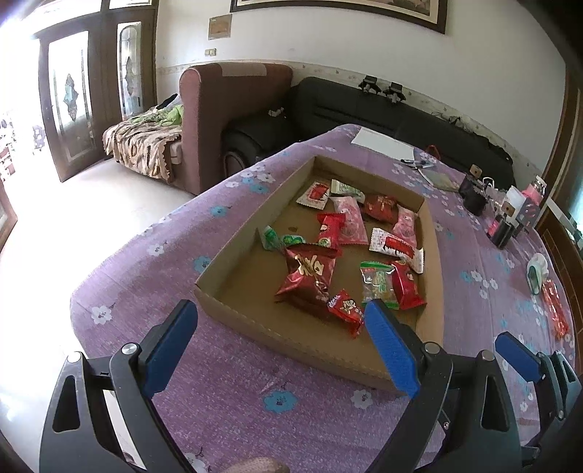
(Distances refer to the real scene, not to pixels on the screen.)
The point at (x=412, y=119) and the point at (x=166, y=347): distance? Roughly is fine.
Approx. 167 centimetres
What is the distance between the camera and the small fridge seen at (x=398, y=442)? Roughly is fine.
Can't see any small fridge
